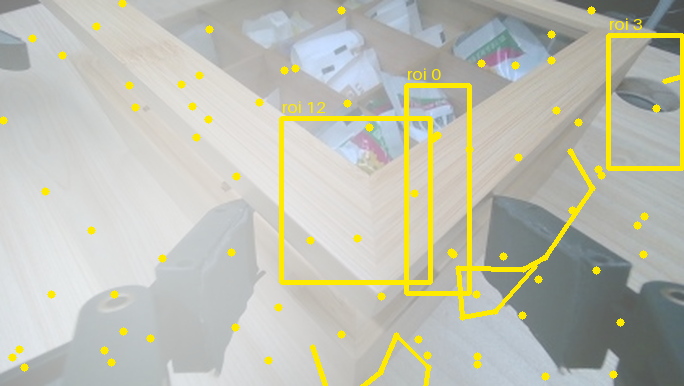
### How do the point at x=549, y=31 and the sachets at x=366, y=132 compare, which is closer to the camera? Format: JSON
{"estimate": "sachets at x=366, y=132"}

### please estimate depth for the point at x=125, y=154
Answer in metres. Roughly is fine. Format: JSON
{"estimate_m": 0.25}

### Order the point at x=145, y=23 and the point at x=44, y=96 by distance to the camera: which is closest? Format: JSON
{"estimate": "point at x=145, y=23"}

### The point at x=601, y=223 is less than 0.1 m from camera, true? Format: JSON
{"estimate": false}

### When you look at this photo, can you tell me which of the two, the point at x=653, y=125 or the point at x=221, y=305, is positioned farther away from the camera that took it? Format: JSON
{"estimate": "point at x=653, y=125"}

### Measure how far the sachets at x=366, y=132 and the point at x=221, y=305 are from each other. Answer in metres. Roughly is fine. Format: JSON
{"estimate_m": 0.11}

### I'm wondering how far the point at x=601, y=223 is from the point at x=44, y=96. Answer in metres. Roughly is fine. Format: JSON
{"estimate_m": 0.43}

